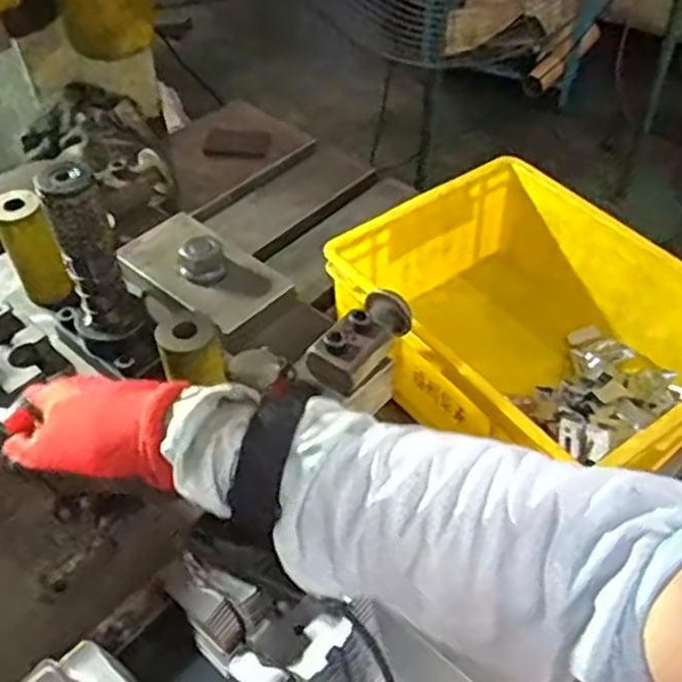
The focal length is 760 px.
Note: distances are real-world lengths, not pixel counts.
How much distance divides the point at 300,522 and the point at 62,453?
0.124m

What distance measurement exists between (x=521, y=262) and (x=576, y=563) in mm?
604

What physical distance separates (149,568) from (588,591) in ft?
0.990

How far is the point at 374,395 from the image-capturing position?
626mm

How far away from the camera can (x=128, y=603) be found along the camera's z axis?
1.621ft

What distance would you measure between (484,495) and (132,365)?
350 millimetres

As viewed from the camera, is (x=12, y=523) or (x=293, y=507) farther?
(x=12, y=523)

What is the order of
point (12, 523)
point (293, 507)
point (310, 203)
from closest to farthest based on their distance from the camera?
point (293, 507)
point (12, 523)
point (310, 203)

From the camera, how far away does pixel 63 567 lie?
511 millimetres

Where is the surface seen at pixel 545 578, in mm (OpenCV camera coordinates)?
(86, 100, 316)

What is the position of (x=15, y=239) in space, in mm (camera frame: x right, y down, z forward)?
(-262, -82, 621)

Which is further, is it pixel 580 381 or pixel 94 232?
pixel 580 381

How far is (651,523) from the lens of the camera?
301mm

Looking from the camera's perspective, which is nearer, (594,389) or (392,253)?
(594,389)

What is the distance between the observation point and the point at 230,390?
14.42 inches

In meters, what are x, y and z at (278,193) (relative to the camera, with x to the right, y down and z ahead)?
(-0.083, -0.197, 1.020)

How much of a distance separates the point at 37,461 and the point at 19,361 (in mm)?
146

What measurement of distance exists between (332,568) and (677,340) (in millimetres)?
546

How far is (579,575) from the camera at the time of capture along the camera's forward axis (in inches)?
12.17

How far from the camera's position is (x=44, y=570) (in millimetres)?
510

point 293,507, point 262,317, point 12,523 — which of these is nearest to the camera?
point 293,507

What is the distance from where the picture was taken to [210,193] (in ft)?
3.510

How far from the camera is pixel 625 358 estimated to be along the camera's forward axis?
779 millimetres
